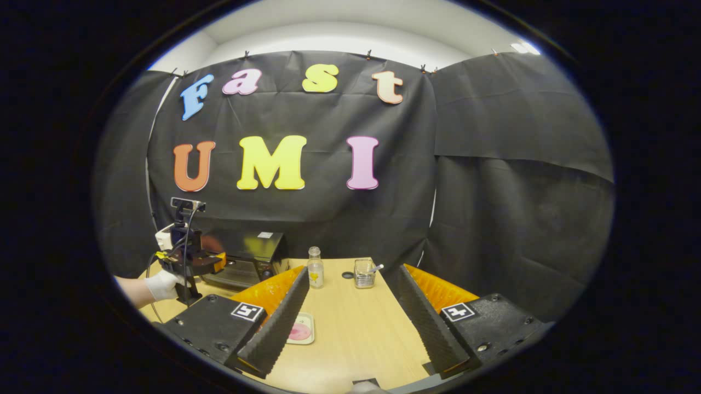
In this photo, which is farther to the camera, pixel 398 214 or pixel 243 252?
pixel 398 214

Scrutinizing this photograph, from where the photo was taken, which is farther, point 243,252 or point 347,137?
point 347,137

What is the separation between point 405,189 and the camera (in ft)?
3.029

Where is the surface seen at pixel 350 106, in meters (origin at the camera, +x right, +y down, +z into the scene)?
(-0.001, -0.565, 0.799)

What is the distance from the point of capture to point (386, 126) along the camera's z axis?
0.835m

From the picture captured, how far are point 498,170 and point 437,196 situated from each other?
43.3 cm

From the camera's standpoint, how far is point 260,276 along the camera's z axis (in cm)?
44.5

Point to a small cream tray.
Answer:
(300, 331)

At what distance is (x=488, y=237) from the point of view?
584mm

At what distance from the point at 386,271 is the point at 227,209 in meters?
0.986

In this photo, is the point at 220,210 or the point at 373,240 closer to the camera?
the point at 220,210

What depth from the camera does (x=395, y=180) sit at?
2.985 feet

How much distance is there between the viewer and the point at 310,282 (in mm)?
572

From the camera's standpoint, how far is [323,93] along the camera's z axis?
761mm

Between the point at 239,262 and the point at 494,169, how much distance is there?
1.058 metres

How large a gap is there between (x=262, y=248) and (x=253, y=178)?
17.09 inches

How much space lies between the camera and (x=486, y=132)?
1.850 ft

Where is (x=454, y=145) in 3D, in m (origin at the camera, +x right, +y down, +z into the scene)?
(0.553, -0.341, 0.774)
